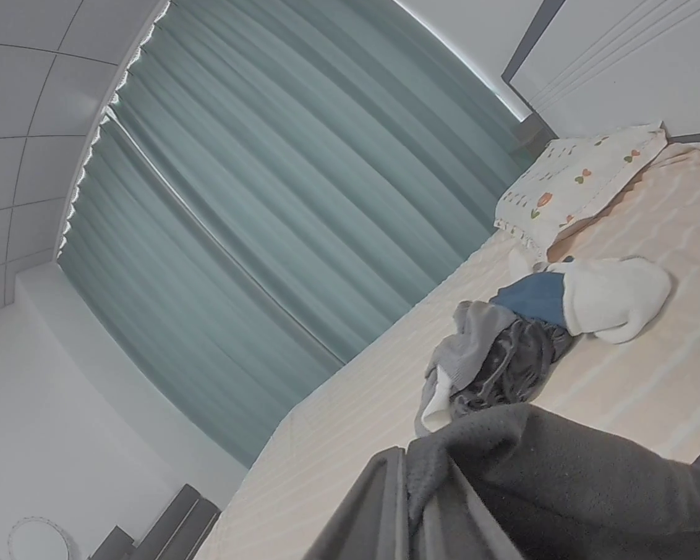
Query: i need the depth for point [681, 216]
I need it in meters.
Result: About 0.35 m.
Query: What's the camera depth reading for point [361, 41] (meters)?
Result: About 1.45 m.
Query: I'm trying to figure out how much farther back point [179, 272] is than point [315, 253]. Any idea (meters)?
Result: About 0.32 m.
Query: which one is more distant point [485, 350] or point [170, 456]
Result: Point [170, 456].
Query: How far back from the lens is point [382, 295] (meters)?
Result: About 1.83 m.
